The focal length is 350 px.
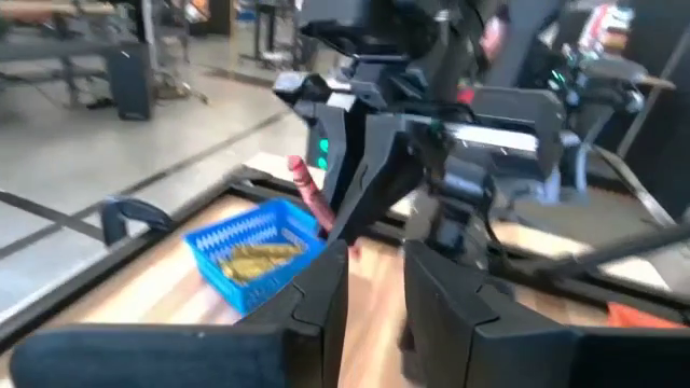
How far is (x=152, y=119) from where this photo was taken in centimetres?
316.0

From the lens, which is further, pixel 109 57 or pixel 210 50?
pixel 210 50

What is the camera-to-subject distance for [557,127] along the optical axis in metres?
0.15

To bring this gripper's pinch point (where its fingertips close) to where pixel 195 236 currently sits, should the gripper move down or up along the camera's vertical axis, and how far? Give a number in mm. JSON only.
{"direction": "down", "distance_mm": 28}

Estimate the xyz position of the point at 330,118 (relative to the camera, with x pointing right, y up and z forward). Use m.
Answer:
(-0.010, 0.047, 0.209)

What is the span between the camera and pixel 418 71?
184 millimetres

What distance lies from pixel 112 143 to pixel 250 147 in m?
1.01

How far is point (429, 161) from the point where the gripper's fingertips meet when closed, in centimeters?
9.1

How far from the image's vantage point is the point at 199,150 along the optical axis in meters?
2.75

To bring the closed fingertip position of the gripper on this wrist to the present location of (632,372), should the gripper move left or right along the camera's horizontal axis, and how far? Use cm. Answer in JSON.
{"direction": "right", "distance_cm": 2.0}

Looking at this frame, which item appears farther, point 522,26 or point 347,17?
point 522,26

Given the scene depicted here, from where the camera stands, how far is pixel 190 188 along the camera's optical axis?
87.79 inches

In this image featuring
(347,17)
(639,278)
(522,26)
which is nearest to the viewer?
(347,17)

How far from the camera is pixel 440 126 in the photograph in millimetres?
177

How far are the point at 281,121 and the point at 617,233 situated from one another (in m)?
3.07

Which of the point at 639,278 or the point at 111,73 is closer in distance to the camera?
the point at 639,278

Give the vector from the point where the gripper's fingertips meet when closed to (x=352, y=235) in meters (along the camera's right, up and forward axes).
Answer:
(-0.008, -0.003, 0.086)

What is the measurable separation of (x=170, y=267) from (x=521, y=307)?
0.45m

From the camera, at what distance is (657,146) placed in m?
2.99

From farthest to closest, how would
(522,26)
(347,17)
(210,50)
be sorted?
(210,50) → (522,26) → (347,17)

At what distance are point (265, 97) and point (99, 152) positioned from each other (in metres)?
2.19

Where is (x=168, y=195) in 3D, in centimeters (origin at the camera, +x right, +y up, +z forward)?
(-108.8, 0.7, 211.7)

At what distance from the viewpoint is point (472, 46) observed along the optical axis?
20.8cm

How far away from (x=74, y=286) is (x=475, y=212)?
487 mm

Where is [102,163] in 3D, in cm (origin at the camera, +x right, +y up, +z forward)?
(-166.3, 22.8, 235.3)

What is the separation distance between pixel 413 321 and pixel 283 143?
3122 mm

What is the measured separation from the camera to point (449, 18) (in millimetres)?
191
